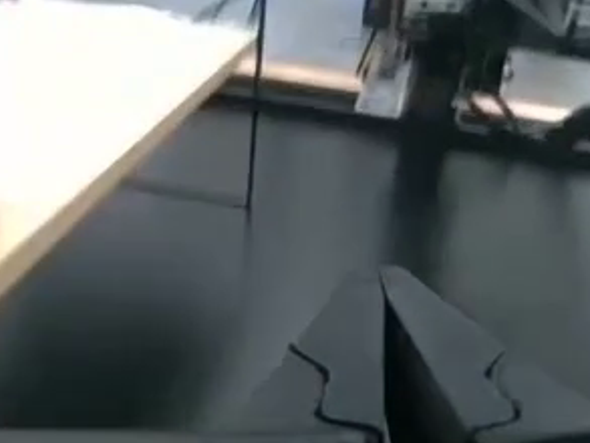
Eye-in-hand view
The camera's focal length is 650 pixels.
- Let me know how far beyond the spot at [1, 282] the spot at [450, 125] sits along the viewing direction. Use meters. No need to be exact. Just the number.
= 0.51
- Relative to the camera, is the spot at [1, 37] farther off than the spot at [194, 145]? Answer yes or no.
= No.
- In terms of distance to the camera, which is greater: the spot at [202, 353] or the spot at [486, 393]?
= spot at [202, 353]
- Looking at this photo, what's the depth of the spot at [87, 355]? Use meters. No need to be exact. Just the number.
= 0.39
- If you measured straight from the spot at [450, 125] to the spot at [194, 145] with a ruler, what would you get? Use meters. No need to be exact. Just the number.
= 0.29
